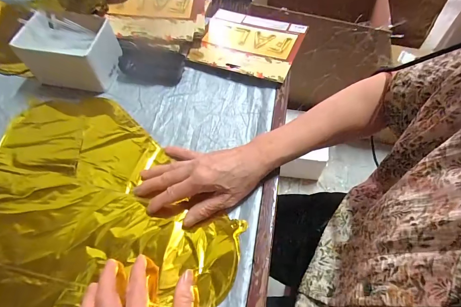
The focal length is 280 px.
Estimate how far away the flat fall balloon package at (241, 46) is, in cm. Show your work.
Edge pixels: (188, 59), (307, 27)
True span ≈ 23.2 cm
Apparent span = sqrt((307 - 188)^2 + (59 - 27)^2) = 123 px
Depth = focal length * true span / apparent span = 280 * 23.2 / 123 = 52.8 cm
